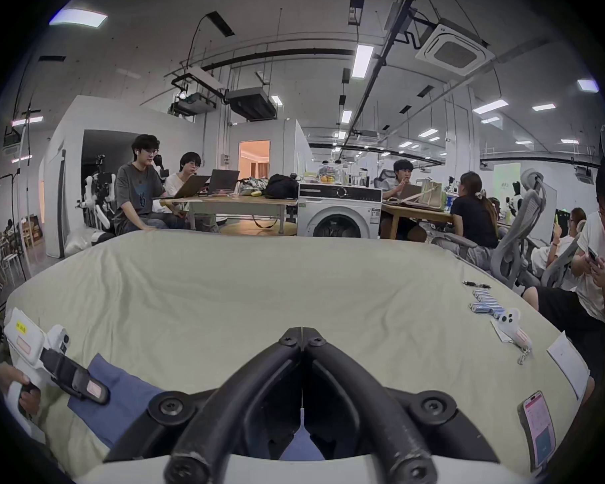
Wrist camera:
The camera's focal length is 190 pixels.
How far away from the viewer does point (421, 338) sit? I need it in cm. About 28 cm.
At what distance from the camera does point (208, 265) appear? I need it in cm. 56 cm from the camera.
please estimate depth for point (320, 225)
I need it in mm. About 1341 mm.
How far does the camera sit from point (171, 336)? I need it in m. Around 0.26 m.
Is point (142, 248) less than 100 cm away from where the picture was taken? yes
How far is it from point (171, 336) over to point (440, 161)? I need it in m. Roughly 9.24 m in a straight line.
